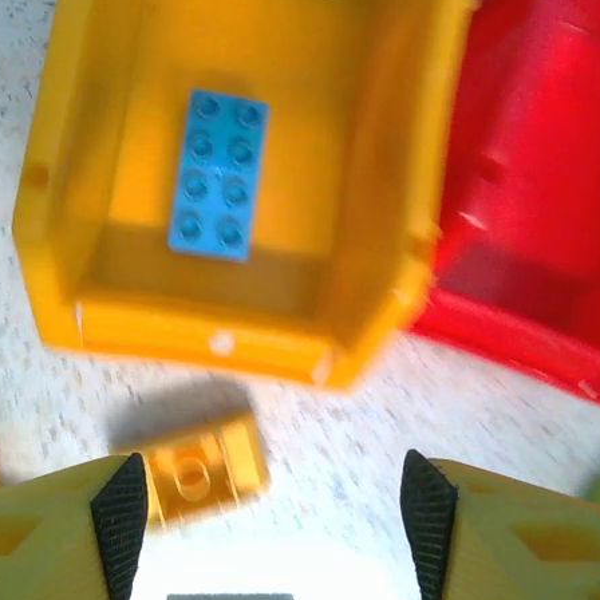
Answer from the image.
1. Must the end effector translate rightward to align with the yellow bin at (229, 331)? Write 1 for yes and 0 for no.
0
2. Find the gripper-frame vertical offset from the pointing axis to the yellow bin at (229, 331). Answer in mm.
Down by 24 mm
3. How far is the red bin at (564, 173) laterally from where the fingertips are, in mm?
Right by 138 mm
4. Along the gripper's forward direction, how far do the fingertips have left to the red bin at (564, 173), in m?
0.184 m
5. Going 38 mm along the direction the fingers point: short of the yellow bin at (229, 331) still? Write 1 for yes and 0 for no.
1
